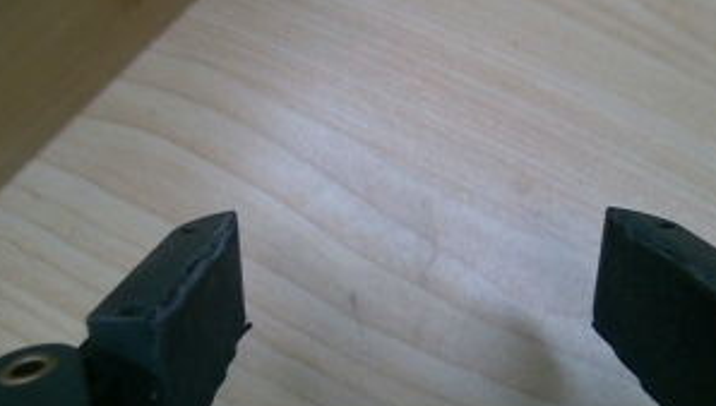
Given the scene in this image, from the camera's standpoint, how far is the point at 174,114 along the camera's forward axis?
14.4cm

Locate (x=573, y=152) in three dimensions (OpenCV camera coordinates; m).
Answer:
(0.058, -0.014, 0.138)

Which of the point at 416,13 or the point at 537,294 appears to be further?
the point at 416,13

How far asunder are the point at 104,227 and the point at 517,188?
10.3 centimetres

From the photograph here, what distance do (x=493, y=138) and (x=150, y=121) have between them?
9.3cm

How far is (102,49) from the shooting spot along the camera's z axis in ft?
0.463

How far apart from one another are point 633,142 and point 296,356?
104 mm

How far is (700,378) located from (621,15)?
0.422 feet

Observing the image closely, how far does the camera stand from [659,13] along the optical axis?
160mm

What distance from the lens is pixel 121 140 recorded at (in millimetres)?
140

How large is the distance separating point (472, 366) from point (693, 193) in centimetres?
7.5

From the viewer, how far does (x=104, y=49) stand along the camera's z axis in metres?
0.142

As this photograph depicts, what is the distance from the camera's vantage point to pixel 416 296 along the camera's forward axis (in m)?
0.121

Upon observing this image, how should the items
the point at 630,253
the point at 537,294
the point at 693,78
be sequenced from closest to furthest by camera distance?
the point at 630,253, the point at 537,294, the point at 693,78

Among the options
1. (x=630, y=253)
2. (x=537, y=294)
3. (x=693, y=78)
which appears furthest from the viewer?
(x=693, y=78)

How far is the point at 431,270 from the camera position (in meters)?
0.123

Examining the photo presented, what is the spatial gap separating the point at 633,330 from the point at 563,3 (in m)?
0.118

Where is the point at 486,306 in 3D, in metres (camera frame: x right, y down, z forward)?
(0.030, 0.024, 0.119)

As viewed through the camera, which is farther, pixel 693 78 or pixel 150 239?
pixel 693 78

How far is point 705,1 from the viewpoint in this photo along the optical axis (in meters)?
0.162

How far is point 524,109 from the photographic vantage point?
0.144m

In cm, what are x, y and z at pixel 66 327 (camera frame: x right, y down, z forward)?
(-6.4, 2.8, 11.7)

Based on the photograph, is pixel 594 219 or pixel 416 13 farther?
pixel 416 13
